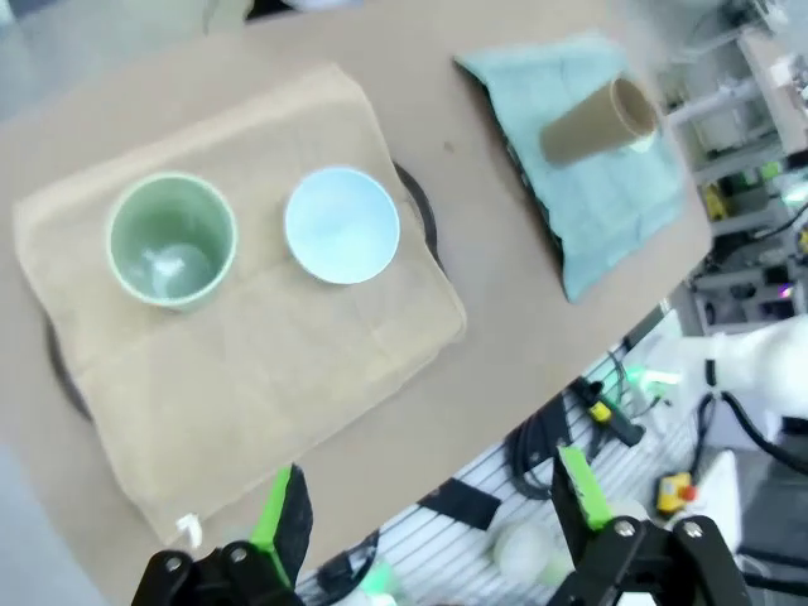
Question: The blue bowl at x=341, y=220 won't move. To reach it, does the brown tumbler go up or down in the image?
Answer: down

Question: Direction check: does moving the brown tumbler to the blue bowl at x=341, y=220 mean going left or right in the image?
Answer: left

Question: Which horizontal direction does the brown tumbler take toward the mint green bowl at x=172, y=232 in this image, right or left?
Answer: left

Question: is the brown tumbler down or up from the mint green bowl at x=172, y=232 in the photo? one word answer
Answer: up

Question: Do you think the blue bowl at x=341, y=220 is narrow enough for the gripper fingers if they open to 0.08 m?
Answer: nope

